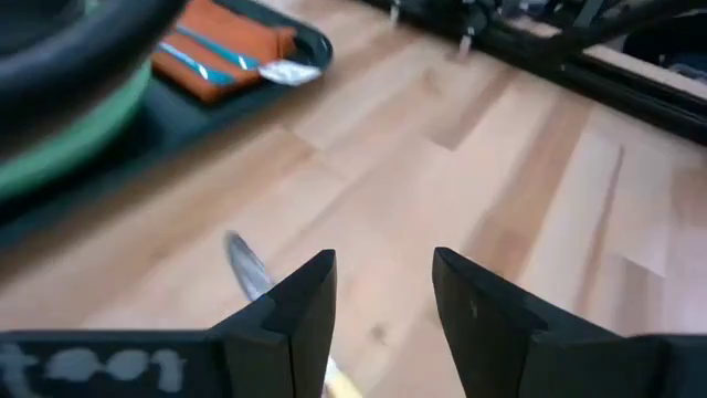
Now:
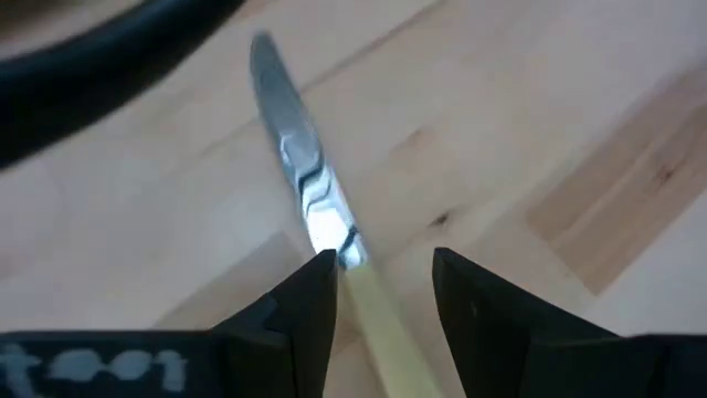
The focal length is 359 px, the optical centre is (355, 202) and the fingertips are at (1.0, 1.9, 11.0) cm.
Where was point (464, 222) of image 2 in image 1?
[392, 334]
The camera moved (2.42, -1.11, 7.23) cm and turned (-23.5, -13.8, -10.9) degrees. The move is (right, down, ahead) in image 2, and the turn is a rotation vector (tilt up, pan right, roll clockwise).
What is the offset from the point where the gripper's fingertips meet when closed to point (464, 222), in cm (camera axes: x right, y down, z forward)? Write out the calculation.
Match in image 1: (392, 334)
Lens distortion: small
Corrected for the turn = (392, 334) rotated by (23.5, 13.8, 10.9) degrees = (467, 197)
Parallax in y = 197 - 222 = -25 px
Pixels from centre = 197 - 202 = -5 px
Depth = (focal length * move down - pixels from centre * move ahead) / parallax = (359 * (-1.11) - (-5) * 7.23) / (-25) = (-398.49 - (-36.15)) / (-25) = -362.34 / (-25) = 14.5 cm
Right of the camera = (x - centre x) * depth / focal length = (464 - 355) * 14.5 / 359 = 4.4 cm
Down from the camera = (y - centre y) * depth / focal length = (222 - 202) * 14.5 / 359 = 0.8 cm
From the fingertips = (right, down, depth) - fingertips = (4.4, 0.8, 14.5) - (1.0, 1.9, 11.0) = (3.4, -1.1, 3.5) cm
Between the fingers? no
